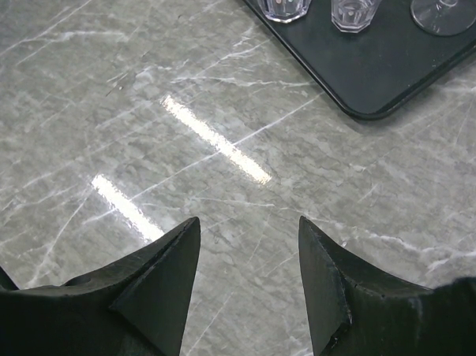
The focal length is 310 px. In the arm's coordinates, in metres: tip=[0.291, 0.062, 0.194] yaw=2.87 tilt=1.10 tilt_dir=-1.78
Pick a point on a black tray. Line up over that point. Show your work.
Black tray: at (372, 70)
Spot straight below the gripper: (277, 242)
Error right in the image ≈ 0.111 m
Error up in the image ≈ 0.192 m
Image right, in the arm's axes = (cos(yaw), sin(yaw)) = (cos(2.87), sin(2.87)) = (-0.963, 0.268)
Image up, in the arm's axes = (-sin(yaw), cos(yaw)) = (-0.268, -0.963)
Move = error right × image right + error up × image up = 0.111 × (-0.963, 0.268) + 0.192 × (-0.268, -0.963) = (-0.158, -0.155) m
Goal = tip + move = (0.291, 0.062) + (-0.158, -0.155) = (0.133, -0.093) m
Length of the move = √((-0.158)² + (-0.155)²) = 0.221 m
Lined up before the move (within 0.02 m)? 0.221 ≥ 0.02, so no
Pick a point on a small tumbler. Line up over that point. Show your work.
Small tumbler: at (281, 11)
Spot straight below the gripper: (277, 242)
Error right in the image ≈ 0.008 m
Error up in the image ≈ 0.274 m
Image right, in the arm's axes = (cos(yaw), sin(yaw)) = (cos(2.87), sin(2.87)) = (-0.963, 0.268)
Image up, in the arm's axes = (-sin(yaw), cos(yaw)) = (-0.268, -0.963)
Move = error right × image right + error up × image up = 0.008 × (-0.963, 0.268) + 0.274 × (-0.268, -0.963) = (-0.081, -0.262) m
Goal = tip + move = (0.291, 0.062) + (-0.081, -0.262) = (0.210, -0.200) m
Length of the move = √((-0.081)² + (-0.262)²) = 0.274 m
Lined up before the move (within 0.02 m)? 0.274 ≥ 0.02, so no
